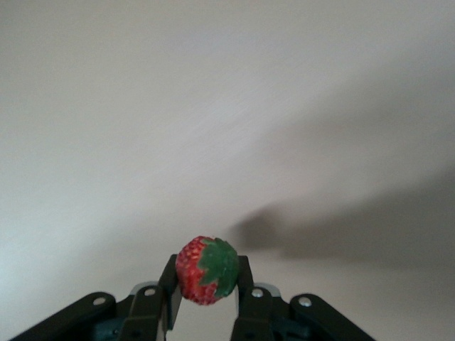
Prompt: Range to the red strawberry? Use m.
Response: 0.123 m

Prompt: How wide is the red strawberry, for grasping purposes? Use m.
Response: 0.029 m

